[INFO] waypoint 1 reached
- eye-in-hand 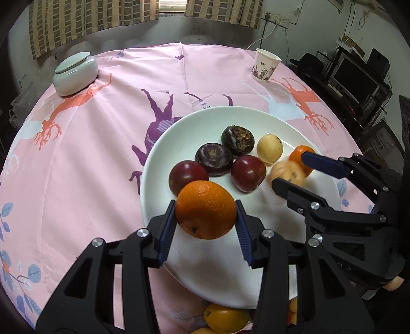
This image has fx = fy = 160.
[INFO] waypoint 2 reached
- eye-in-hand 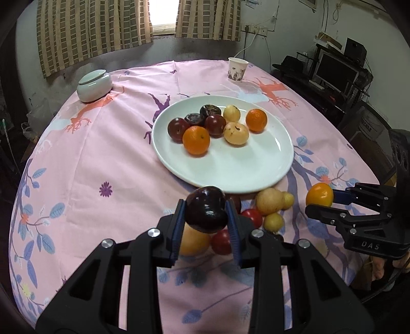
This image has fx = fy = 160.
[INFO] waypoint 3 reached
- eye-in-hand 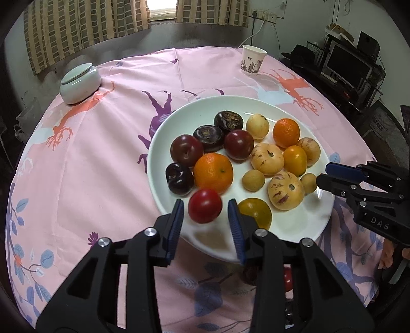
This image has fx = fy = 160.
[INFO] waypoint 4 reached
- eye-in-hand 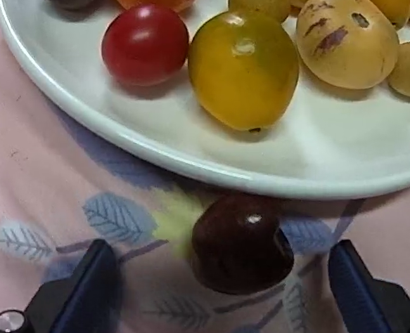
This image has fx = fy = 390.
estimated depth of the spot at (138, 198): 13.3 cm
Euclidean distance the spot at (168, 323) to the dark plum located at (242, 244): 3.6 cm
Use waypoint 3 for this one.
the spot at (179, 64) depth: 40.7 cm
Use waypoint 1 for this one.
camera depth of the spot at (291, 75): 41.7 cm
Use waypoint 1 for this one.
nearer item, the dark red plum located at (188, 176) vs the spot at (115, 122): the dark red plum located at (188, 176)
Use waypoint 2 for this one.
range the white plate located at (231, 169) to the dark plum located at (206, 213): 14.8 cm
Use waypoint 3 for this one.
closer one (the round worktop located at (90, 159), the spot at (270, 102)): the round worktop located at (90, 159)
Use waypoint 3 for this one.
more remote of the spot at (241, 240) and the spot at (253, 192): the spot at (253, 192)
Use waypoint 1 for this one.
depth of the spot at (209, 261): 13.1 cm
